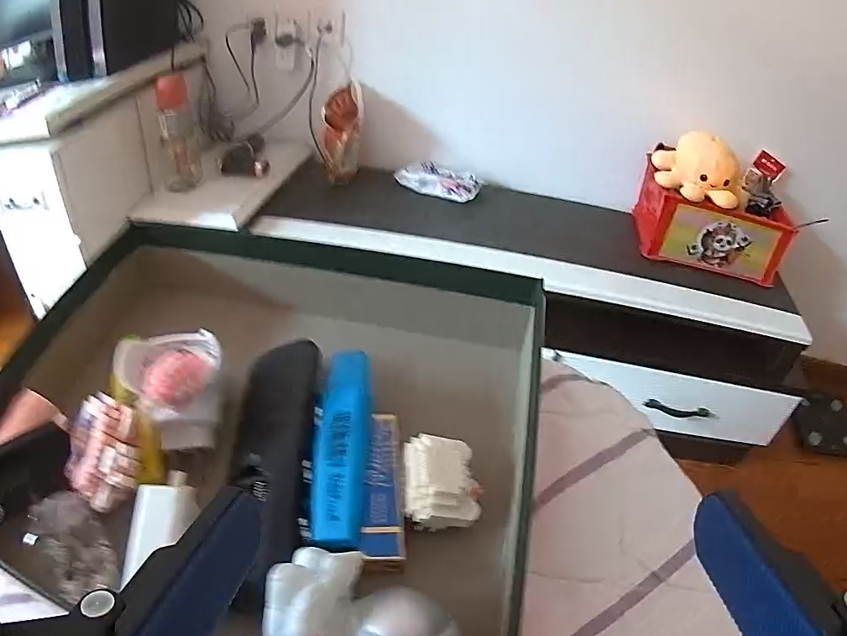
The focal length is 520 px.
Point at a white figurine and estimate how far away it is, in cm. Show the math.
Location: (440, 490)
Endpoints: (443, 438), (443, 528)
Span in pixels = 528 - 438 = 90 px
Physical span: about 4.0 cm
Distance = focal length * physical span / span in pixels = 520 * 4.0 / 90 = 23.1 cm
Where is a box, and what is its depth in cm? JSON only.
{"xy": [701, 235], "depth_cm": 98.9}
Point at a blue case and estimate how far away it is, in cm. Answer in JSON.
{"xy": [347, 402], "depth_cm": 23.9}
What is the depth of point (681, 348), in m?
1.011
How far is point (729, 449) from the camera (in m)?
1.142
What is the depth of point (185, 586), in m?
0.074
